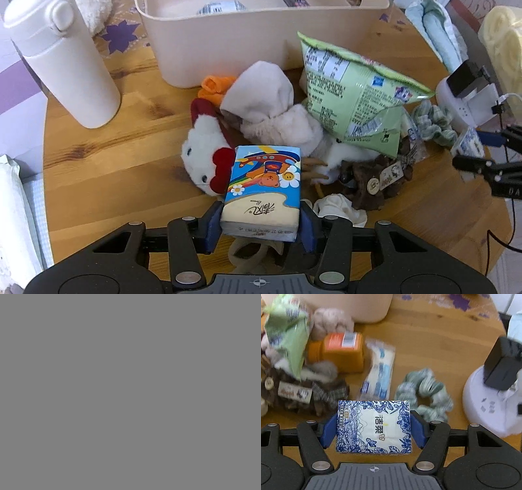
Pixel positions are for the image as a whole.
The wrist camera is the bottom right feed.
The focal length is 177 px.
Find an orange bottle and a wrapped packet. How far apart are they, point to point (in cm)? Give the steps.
Orange bottle: at (340, 354), depth ≈ 23.3 cm
Wrapped packet: at (379, 371), depth ≈ 24.4 cm
Difference across the image ≈ 5.7 cm
Depth difference = 24.4 - 23.3 = 1.1 cm
Total distance = √(difference across the image² + depth difference²) = √(5.7² + 1.1²) = 5.8 cm
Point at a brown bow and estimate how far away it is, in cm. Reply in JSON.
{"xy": [293, 394], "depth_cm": 20.5}
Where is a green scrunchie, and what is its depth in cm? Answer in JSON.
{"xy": [425, 394], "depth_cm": 21.5}
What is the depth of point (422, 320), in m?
0.329
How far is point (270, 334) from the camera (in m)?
0.191
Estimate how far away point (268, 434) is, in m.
0.075
